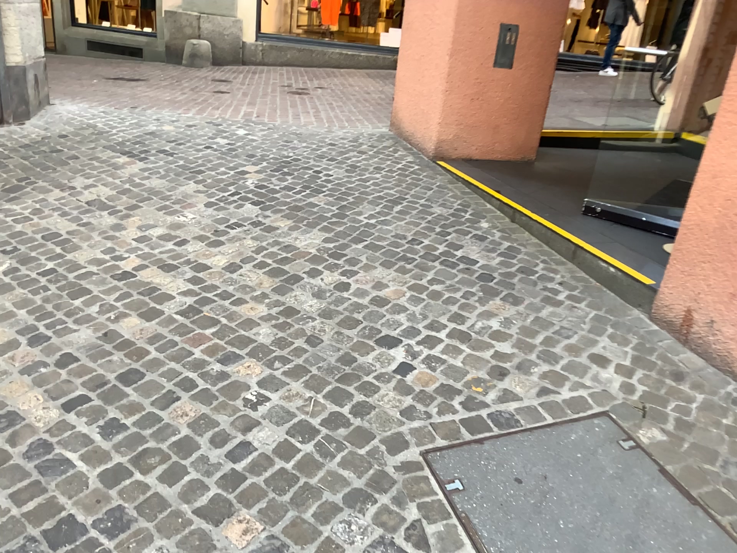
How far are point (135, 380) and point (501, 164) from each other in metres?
3.47

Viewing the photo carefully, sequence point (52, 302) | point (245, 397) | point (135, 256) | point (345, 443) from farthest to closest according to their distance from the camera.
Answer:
point (135, 256), point (52, 302), point (245, 397), point (345, 443)

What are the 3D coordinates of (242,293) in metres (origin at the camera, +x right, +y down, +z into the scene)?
(-0.56, 0.08, 2.81)

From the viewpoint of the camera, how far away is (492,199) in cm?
397

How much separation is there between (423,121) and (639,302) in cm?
247

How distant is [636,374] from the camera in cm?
238

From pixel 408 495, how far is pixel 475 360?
2.52 ft

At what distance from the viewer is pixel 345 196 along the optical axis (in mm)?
3963

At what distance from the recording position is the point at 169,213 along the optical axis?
11.8 ft

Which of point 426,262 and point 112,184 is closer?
point 426,262

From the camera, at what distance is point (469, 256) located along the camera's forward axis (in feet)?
10.7

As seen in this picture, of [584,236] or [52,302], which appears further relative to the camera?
[584,236]

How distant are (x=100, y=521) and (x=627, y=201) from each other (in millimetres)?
3479

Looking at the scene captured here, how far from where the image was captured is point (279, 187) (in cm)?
404

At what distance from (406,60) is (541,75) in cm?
107

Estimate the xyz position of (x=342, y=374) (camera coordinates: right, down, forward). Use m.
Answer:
(-0.08, 0.37, 2.30)

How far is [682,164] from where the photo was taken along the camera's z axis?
14.4 ft

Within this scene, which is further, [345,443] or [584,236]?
[584,236]

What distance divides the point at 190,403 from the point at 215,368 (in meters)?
0.21

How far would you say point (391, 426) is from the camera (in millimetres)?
2059

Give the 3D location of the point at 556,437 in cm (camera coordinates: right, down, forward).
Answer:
(65, 54, 204)

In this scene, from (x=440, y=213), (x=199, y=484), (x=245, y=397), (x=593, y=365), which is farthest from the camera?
(x=440, y=213)

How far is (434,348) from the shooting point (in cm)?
249
